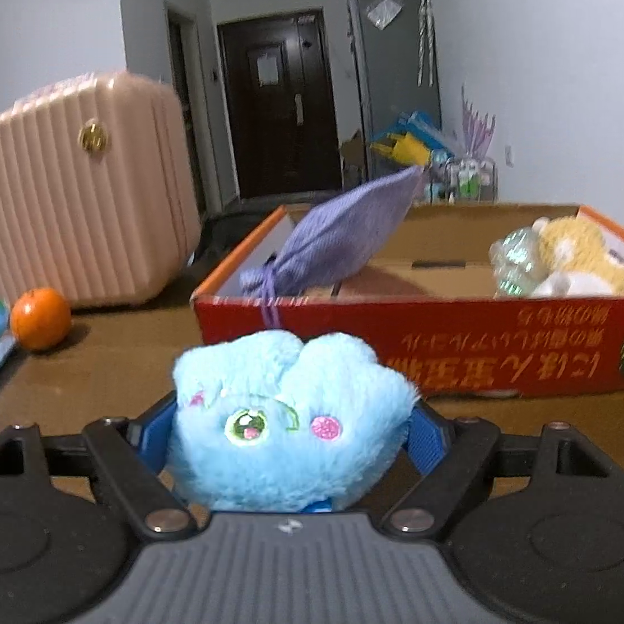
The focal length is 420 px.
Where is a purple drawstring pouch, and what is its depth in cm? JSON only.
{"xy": [339, 236], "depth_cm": 24.1}
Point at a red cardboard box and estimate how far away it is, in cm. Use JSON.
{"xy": [423, 303], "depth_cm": 20.5}
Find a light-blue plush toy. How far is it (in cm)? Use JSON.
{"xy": [283, 423], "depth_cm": 11.1}
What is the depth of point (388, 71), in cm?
248.9
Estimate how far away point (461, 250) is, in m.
0.409
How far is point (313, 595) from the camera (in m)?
0.042
